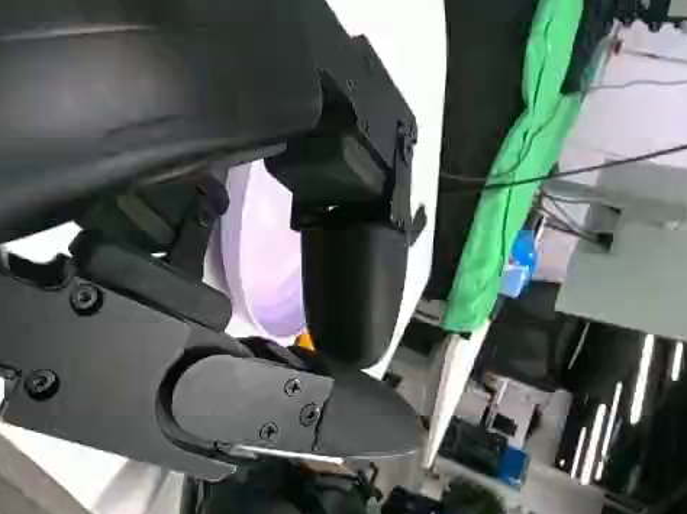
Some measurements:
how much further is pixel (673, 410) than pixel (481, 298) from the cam ~3.13 m
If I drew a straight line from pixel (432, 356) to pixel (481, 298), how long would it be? ~0.33 m
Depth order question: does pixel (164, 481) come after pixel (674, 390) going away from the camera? No
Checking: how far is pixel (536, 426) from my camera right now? ~4.41 m
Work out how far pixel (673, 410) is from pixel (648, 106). ~3.12 m
